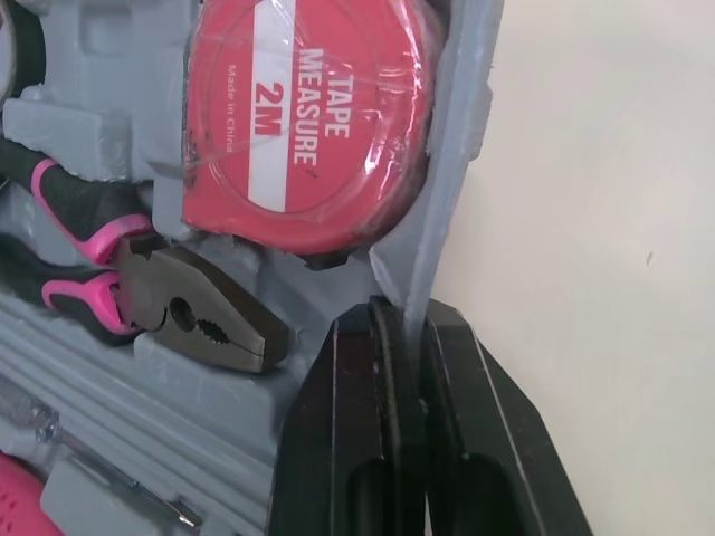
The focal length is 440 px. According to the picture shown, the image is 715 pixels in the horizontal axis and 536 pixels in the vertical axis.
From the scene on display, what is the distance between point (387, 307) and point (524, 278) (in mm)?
61

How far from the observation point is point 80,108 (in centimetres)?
12.7

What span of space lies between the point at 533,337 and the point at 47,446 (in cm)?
15.2

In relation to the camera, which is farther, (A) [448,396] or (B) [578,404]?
(B) [578,404]

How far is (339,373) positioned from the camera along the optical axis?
0.066 meters

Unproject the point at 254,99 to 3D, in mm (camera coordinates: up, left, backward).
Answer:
(33, 20, -85)

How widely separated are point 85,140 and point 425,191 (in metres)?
0.101

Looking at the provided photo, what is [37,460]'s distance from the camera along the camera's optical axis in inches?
5.81

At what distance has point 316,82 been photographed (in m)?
0.080

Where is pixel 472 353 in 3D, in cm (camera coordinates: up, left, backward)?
(-1.3, -1.8, -7.0)

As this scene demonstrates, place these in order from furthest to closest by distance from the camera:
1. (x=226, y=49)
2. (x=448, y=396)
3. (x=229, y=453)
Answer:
(x=229, y=453) > (x=226, y=49) > (x=448, y=396)

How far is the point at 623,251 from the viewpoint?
4.72 inches

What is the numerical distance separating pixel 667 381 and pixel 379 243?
8.3cm

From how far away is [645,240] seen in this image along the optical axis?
11.9cm

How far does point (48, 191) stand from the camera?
0.421ft

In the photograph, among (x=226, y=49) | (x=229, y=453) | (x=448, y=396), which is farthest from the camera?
(x=229, y=453)

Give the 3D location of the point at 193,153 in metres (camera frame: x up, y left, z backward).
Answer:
(0.025, 0.036, -0.095)

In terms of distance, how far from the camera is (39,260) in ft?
0.482

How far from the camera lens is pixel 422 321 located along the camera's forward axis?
77 mm

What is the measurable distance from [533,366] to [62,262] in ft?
0.488

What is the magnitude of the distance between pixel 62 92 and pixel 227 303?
0.315ft

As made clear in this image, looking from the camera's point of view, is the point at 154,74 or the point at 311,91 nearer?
the point at 311,91
